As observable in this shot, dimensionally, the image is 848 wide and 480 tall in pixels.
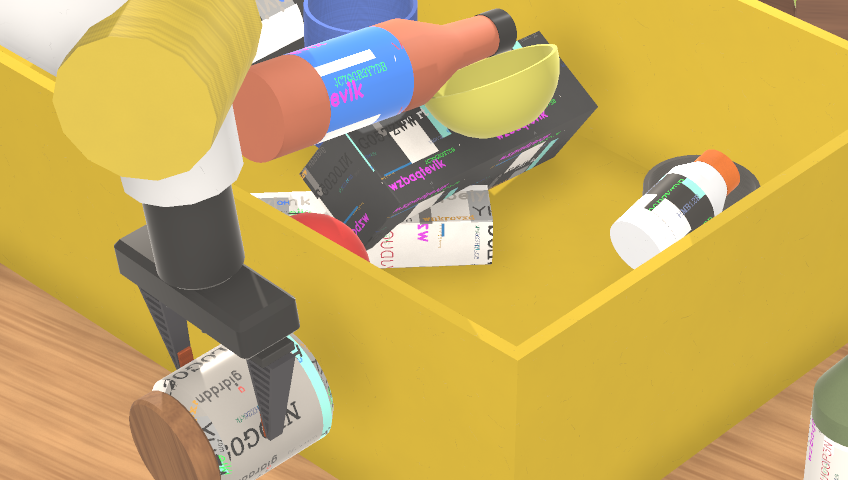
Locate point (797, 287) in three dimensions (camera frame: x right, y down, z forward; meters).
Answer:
(0.234, 0.030, 1.729)

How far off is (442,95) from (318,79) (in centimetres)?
16.4

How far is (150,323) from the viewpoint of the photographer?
1.777m

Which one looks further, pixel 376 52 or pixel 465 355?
pixel 376 52

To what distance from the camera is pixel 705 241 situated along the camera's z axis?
1619 millimetres

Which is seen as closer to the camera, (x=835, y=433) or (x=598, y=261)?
(x=835, y=433)

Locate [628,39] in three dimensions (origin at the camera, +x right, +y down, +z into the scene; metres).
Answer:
(0.143, -0.140, 1.929)

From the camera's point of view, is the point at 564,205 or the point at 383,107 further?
the point at 564,205

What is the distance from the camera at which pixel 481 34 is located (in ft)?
6.044

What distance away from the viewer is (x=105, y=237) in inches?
69.71

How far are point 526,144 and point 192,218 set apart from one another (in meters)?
0.453

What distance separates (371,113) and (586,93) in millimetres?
231

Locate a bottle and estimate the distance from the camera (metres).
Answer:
[358, 80], 1.744 metres

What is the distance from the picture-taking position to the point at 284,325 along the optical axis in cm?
150.9

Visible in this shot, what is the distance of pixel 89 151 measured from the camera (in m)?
1.442

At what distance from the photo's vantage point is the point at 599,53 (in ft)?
6.419

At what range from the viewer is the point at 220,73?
1.424m

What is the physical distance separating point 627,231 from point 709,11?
0.223 meters
